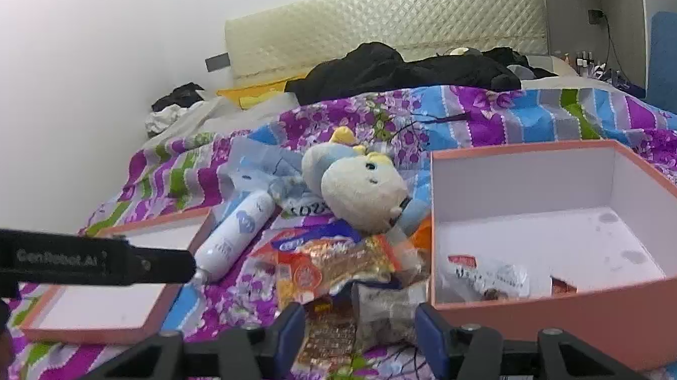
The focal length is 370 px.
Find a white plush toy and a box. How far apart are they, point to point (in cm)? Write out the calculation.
White plush toy: pixel (363, 188), depth ≈ 51.9 cm
Box: pixel (585, 214), depth ≈ 52.6 cm
Difference across the image ≈ 36.4 cm
Depth difference = 52.6 − 51.9 = 0.7 cm
Total distance = √(difference across the image² + depth difference²) = √(36.4² + 0.7²) = 36.4 cm
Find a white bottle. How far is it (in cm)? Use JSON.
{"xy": [215, 257], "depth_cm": 53.6}
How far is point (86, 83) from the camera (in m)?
1.348
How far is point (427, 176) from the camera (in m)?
0.685
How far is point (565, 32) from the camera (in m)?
1.726
